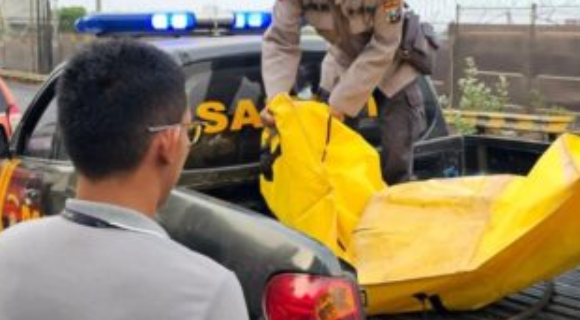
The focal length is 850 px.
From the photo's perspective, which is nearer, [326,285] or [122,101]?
[122,101]

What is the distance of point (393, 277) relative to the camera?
2892mm

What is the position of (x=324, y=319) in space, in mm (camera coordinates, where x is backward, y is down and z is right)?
(-2023, 381, 83)

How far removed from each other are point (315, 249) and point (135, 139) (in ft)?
2.67

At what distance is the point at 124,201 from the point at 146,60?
0.22m

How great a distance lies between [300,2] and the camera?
3727 millimetres

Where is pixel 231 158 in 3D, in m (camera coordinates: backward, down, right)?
(-3.66, -0.01, -0.24)

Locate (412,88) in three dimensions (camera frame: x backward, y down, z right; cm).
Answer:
(-389, -33, 56)

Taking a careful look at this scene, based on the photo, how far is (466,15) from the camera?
58.0 feet

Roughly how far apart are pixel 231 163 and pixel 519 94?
14.1 m

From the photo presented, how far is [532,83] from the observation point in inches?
646

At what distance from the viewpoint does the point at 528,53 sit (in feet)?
54.3

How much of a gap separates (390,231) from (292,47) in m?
0.98

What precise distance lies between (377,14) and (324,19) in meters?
0.24

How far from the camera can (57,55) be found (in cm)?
3512

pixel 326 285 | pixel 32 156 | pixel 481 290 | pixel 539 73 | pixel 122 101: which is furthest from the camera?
pixel 539 73

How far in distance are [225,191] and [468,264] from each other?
1.20 m

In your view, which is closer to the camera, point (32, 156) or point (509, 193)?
point (509, 193)

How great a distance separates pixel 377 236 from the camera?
309 cm

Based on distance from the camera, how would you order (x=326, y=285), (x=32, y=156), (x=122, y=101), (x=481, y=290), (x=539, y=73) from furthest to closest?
(x=539, y=73)
(x=32, y=156)
(x=481, y=290)
(x=326, y=285)
(x=122, y=101)

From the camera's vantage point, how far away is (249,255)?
215 centimetres

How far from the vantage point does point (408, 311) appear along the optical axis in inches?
118

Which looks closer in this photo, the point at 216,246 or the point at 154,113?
the point at 154,113
